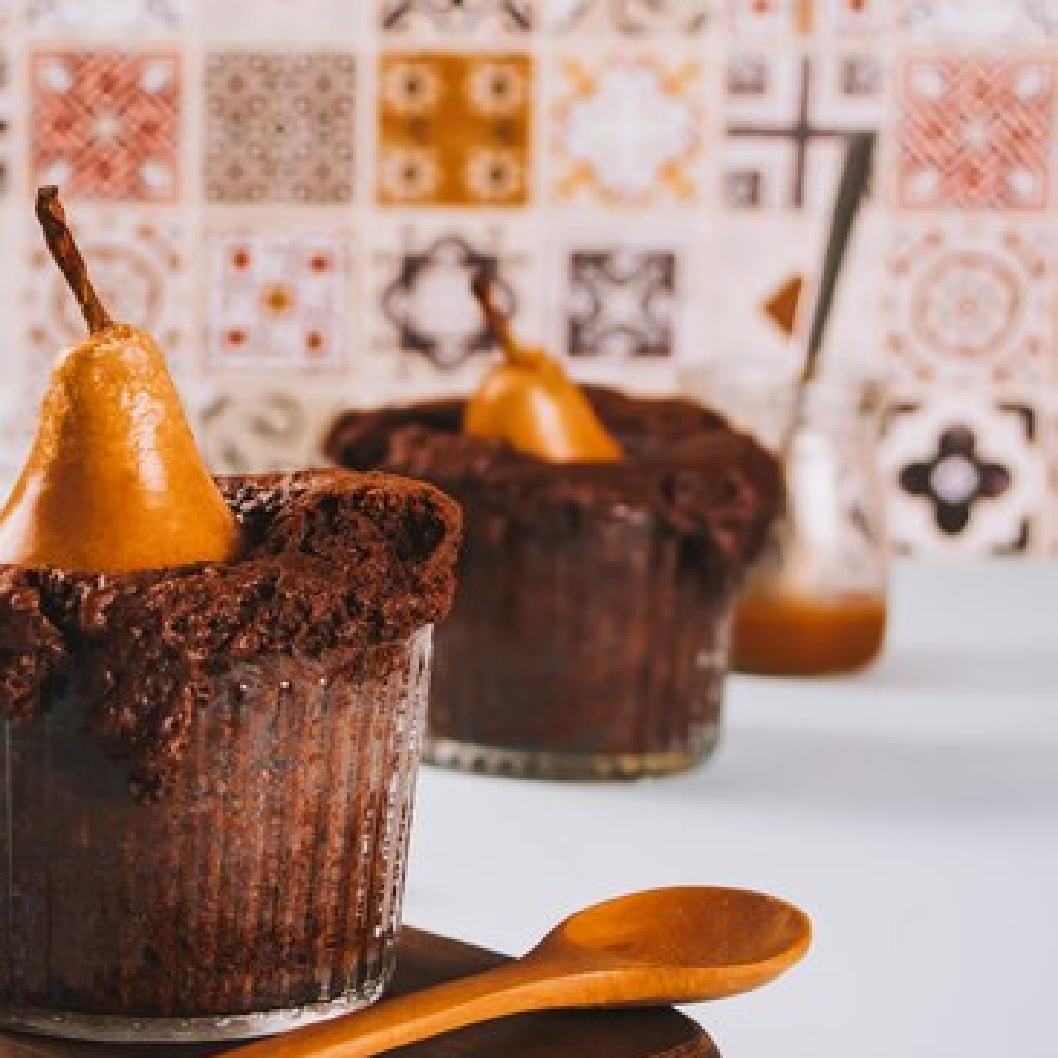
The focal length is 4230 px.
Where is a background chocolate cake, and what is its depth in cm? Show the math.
Location: (582, 585)
Opposite edges: (588, 394), (599, 776)
Span in the image = sqrt((599 - 588)^2 + (776 - 394)^2) = 382 px
Actual span ≈ 8.3 cm
Depth = focal length * actual span / span in the image = 4230 * 8.3 / 382 = 91.9 cm
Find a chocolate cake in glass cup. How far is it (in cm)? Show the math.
Location: (145, 718)
Opposite edges: (53, 198), (145, 1036)
Span in the image = sqrt((145 - 53)^2 + (1036 - 198)^2) = 843 px
Actual span ≈ 13.5 cm
Depth = focal length * actual span / span in the image = 4230 * 13.5 / 843 = 67.7 cm
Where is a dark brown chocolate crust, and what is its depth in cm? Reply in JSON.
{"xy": [151, 617], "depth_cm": 65.7}
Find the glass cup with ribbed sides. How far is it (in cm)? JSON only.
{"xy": [171, 865], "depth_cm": 66.8}
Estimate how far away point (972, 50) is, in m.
1.30
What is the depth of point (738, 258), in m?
1.32
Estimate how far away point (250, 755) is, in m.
0.67
